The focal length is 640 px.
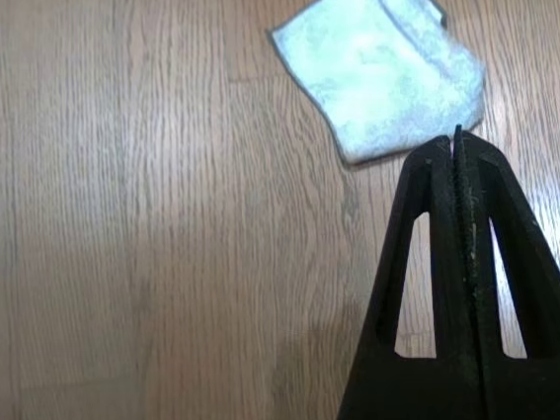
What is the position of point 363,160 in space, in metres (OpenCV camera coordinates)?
(0.087, -0.053, 0.657)

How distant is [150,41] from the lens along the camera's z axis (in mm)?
739

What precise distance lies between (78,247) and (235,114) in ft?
0.718

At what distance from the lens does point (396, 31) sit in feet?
2.145

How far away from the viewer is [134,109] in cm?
73.3

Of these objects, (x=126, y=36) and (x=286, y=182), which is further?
(x=126, y=36)

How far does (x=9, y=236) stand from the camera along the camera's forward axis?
29.55 inches

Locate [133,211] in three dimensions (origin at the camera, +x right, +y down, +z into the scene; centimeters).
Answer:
(-15.2, 0.0, 71.7)

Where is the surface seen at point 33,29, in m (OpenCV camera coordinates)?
(-0.279, -0.210, 0.779)

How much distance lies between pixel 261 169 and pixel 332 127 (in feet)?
0.285

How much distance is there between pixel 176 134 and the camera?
71.6 centimetres

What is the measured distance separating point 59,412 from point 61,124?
12.07 inches

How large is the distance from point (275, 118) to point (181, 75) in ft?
0.389

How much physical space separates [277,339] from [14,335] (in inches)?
11.14

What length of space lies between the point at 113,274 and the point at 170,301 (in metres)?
0.070

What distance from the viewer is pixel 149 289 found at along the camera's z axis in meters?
0.701

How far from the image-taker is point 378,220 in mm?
645

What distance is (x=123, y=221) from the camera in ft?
2.355

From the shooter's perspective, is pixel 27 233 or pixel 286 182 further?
pixel 27 233

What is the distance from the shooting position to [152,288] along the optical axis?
70.0cm
